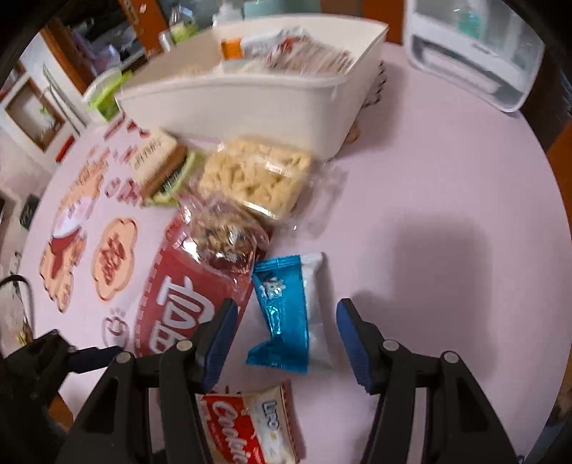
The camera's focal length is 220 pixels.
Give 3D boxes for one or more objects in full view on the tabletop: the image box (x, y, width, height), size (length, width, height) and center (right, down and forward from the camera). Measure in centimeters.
blue snack packet: [247, 253, 84, 120], [7.3, 4.5, 2.4], [0.2, 4.9, 12.4] cm
wrapped nut candy: [175, 193, 94, 85], [8.2, 4.5, 3.1], [-5.3, 0.0, 15.0] cm

